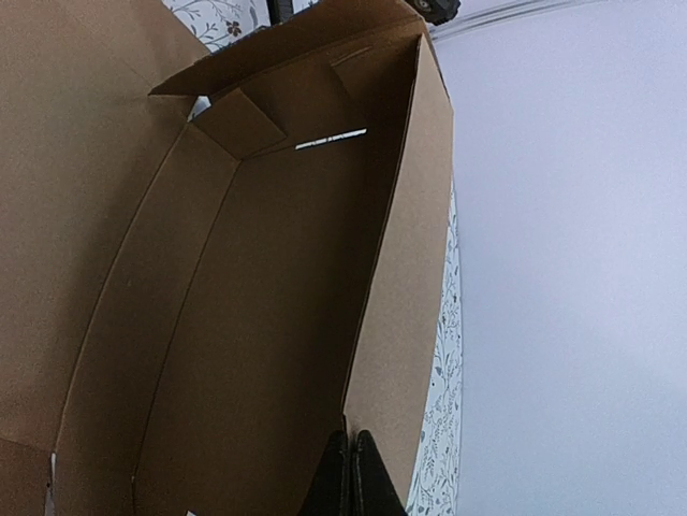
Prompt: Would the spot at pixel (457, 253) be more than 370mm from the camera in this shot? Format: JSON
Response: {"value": true}

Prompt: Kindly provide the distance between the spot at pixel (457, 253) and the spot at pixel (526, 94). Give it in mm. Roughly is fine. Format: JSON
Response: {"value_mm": 379}

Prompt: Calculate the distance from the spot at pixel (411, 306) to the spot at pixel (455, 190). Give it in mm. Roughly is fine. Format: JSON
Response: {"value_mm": 679}

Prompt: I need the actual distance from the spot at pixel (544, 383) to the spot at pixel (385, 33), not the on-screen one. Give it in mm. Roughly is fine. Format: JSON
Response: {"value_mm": 668}

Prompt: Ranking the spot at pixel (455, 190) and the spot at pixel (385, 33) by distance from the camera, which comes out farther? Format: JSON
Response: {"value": "spot at pixel (455, 190)"}

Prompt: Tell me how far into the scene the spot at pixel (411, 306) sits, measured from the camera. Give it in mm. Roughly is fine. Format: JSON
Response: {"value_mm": 125}

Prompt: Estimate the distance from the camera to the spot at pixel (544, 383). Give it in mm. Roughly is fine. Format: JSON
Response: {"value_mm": 600}

